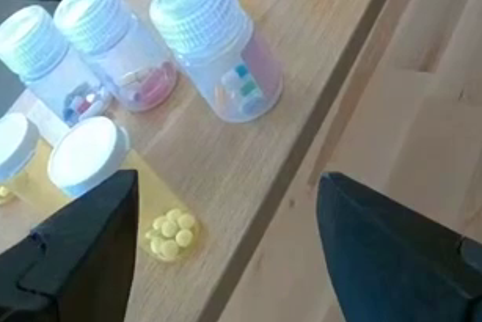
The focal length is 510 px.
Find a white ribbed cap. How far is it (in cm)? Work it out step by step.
Position in the image: (29, 46)
Edges: (7, 19), (54, 65)
Size in pixels = sqrt((54 - 7)^2 + (65 - 19)^2) = 66 px
Physical size ≈ 3.3 cm
Distance = focal length * physical size / size in pixels = 510 * 3.3 / 66 = 25.5 cm
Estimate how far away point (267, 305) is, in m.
0.315
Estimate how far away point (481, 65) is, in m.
0.351
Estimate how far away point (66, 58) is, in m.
0.254
